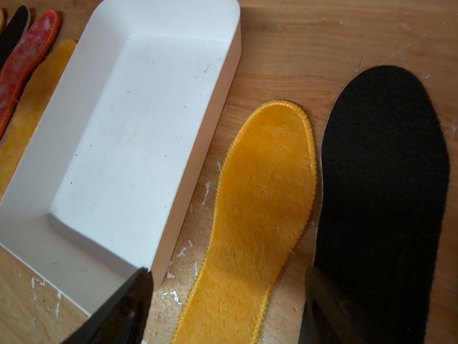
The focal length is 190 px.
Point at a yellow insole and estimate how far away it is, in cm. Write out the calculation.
Pixel: (268, 178)
Endpoints: (214, 217), (296, 241)
Apparent span = √((296 − 214)² + (241 − 217)²) = 85 px
Real span ≈ 7.0 cm
Depth = focal length × real span ÷ apparent span = 190 × 7.0 ÷ 85 = 15.6 cm
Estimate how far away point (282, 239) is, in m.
0.153
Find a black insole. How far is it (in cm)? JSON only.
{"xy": [386, 167], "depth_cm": 14.2}
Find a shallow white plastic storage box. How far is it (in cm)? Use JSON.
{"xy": [92, 210], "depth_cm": 20.8}
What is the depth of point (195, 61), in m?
0.218
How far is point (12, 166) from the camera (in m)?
0.260
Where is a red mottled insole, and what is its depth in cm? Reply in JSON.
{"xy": [29, 52], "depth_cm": 31.4}
